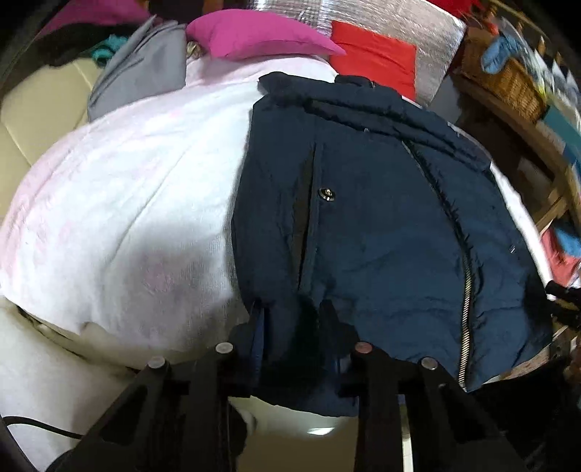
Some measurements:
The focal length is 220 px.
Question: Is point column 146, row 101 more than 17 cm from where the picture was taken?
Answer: Yes.

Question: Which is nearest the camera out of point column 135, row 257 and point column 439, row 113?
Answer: Point column 135, row 257.

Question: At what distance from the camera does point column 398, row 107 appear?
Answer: 29.1 cm.

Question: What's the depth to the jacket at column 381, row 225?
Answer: 17.6 cm.

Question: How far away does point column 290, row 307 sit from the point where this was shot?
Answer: 12.7 cm.

